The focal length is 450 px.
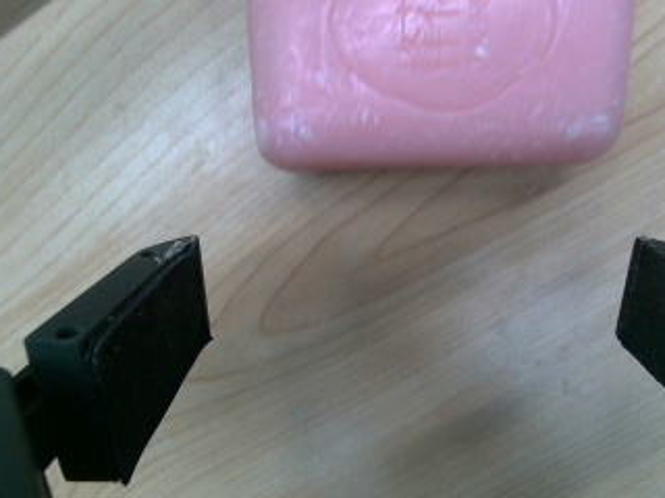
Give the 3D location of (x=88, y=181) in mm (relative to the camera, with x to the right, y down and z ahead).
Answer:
(-66, -18, 128)

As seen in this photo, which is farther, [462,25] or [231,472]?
[231,472]

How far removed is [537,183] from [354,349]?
6.7 cm

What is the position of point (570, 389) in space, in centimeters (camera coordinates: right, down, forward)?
(6.7, 4.0, 12.2)

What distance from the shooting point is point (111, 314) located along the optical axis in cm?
6.6

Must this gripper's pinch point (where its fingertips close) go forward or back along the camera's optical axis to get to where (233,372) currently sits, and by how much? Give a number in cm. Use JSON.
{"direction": "forward", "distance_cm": 2.1}

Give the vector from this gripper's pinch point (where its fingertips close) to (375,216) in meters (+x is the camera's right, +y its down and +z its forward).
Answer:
(-0.007, -0.016, 0.008)

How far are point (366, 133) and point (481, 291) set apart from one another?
5.8 cm

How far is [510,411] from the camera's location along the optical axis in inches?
4.94

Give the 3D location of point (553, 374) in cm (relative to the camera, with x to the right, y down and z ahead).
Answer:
(6.2, 3.5, 12.2)

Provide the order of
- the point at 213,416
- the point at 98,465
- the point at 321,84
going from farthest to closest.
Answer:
the point at 213,416, the point at 321,84, the point at 98,465

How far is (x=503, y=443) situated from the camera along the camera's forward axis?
12.7 cm

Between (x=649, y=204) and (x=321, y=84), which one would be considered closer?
(x=321, y=84)

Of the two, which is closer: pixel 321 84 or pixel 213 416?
pixel 321 84

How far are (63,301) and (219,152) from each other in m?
0.065

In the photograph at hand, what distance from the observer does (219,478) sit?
0.141 m

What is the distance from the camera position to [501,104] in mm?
85

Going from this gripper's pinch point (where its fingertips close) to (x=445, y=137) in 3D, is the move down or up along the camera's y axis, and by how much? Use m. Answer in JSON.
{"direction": "up", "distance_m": 0.030}

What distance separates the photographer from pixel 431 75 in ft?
0.279

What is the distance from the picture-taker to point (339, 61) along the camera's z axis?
3.40 inches

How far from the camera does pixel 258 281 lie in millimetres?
128

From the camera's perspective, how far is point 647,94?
0.351 ft

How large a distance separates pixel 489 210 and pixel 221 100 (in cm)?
7.6

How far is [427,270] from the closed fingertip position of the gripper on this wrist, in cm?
1.2

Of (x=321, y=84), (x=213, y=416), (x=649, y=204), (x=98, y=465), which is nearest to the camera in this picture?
(x=98, y=465)

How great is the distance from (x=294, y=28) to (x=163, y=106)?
0.051 meters

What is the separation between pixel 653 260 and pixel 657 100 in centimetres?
6.2
